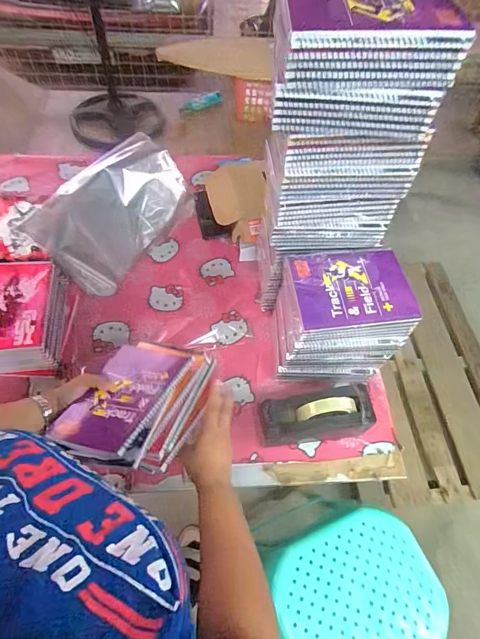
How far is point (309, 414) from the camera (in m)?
0.673
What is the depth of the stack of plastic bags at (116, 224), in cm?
92.7
